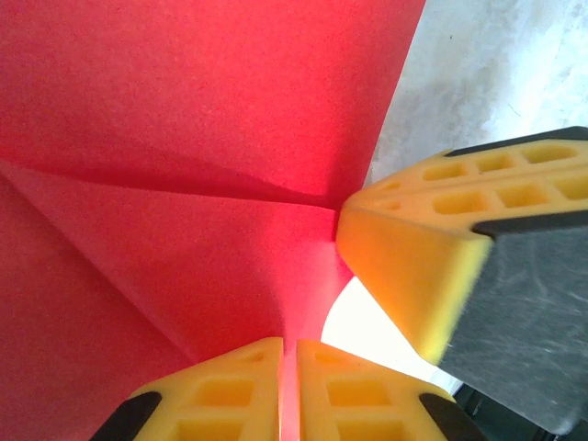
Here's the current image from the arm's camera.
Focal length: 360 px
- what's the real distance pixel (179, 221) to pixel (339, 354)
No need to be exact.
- around 5cm
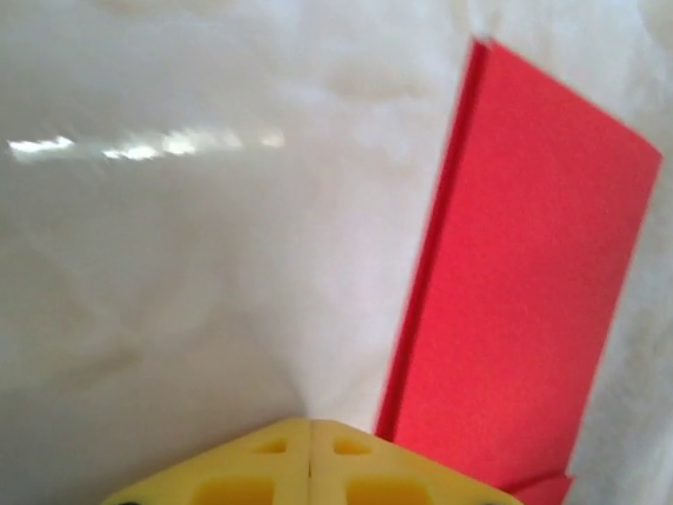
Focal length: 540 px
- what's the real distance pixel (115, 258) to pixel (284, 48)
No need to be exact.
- around 4cm
